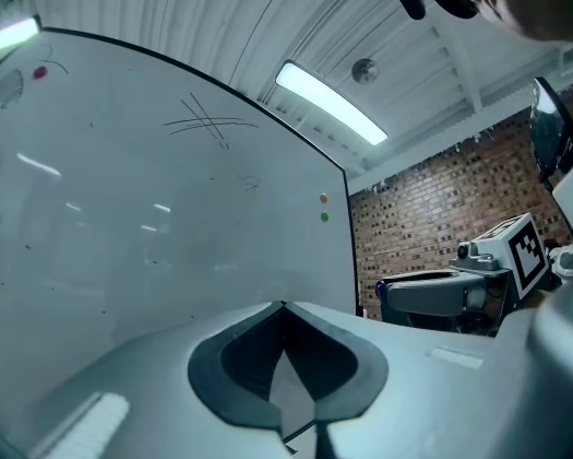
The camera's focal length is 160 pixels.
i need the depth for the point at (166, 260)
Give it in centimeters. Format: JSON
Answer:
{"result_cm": 20.8}
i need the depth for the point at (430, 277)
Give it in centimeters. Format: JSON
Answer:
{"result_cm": 15.3}
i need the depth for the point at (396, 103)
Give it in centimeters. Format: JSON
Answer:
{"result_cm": 130.0}
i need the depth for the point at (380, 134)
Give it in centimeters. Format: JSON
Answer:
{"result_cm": 131.9}
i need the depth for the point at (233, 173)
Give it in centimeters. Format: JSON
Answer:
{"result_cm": 31.5}
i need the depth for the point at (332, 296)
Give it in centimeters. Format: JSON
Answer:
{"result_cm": 45.3}
